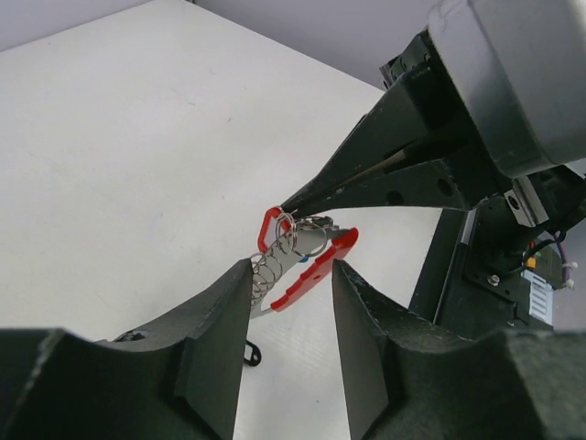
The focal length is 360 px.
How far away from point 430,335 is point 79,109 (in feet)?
1.889

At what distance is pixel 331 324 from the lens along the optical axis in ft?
1.239

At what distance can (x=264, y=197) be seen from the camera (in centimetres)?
47.0

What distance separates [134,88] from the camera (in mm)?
556

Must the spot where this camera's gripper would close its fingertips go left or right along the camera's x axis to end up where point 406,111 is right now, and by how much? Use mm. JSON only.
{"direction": "right", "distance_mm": 41}

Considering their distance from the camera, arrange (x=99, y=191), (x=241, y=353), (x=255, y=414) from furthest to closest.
(x=99, y=191) > (x=255, y=414) > (x=241, y=353)

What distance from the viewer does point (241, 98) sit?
23.43 inches

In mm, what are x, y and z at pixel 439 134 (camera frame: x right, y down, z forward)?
(51, -32, 127)

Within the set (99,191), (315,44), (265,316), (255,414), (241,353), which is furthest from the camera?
(315,44)

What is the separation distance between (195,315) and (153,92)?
56.3 centimetres

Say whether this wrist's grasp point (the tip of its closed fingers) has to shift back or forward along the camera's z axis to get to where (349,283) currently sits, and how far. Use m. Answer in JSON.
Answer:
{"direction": "back", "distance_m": 0.037}

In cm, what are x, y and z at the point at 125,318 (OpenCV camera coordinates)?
(-16.1, 8.8, 34.0)

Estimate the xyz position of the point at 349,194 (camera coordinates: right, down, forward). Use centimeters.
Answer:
(2.7, -1.5, 17.8)

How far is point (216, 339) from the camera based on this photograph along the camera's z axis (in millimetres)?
82

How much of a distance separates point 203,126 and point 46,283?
29.6 cm

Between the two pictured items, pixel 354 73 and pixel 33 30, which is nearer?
pixel 33 30

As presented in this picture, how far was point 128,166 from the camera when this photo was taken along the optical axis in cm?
45.6

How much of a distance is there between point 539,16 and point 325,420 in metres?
0.332

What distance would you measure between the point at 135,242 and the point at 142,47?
1.384ft

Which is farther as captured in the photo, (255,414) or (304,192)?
(255,414)

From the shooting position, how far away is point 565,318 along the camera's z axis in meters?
0.441

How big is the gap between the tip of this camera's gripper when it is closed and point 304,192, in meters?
0.060

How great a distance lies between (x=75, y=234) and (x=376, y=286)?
0.340 m

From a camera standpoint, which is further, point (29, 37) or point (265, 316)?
point (29, 37)

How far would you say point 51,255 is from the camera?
0.364 metres

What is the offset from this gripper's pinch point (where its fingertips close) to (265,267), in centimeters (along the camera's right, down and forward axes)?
(-1.7, 0.8, 7.1)

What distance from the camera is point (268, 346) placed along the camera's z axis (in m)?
0.351
